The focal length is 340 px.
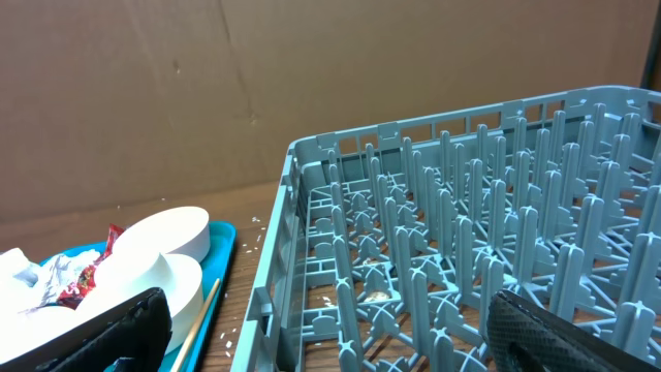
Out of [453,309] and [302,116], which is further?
[302,116]

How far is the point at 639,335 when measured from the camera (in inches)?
8.05

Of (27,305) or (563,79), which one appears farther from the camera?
(563,79)

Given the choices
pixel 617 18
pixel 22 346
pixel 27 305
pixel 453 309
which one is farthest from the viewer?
pixel 617 18

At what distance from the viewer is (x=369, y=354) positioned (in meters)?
0.281

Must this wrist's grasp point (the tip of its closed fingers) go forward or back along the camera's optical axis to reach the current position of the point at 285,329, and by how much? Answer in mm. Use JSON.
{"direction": "forward", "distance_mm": 162}

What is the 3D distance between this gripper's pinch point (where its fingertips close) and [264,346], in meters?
0.153

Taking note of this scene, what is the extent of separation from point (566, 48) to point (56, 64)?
0.838 m

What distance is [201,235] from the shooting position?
1.367ft

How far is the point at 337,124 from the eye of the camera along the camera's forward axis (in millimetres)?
593

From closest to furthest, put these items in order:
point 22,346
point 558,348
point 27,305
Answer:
1. point 558,348
2. point 22,346
3. point 27,305

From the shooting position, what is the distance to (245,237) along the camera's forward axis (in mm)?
483

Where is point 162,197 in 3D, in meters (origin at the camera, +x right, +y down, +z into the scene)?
(-0.328, 0.026, 0.664)

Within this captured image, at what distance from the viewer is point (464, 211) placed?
43.2 cm

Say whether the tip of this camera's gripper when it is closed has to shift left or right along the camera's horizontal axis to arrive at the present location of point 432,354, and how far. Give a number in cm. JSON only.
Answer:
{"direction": "right", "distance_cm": 7.7}

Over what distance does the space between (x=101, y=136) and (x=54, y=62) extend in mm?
136

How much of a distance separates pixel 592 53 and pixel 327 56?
16.80 inches

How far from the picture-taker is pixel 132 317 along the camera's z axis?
7.8cm

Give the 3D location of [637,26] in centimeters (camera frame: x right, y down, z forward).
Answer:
(48.2, -24.6, 51.8)

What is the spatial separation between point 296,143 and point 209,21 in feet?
0.790

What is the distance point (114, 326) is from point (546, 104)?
574mm

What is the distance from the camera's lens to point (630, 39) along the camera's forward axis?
1.726 feet

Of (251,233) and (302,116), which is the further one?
(302,116)

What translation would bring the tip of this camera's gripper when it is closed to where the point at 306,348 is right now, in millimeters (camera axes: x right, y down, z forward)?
(-19, 110, 201)

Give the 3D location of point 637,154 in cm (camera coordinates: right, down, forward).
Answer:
(42.0, -4.1, 45.0)

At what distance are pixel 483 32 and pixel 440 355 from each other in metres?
0.492

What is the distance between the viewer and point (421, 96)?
57.0 centimetres
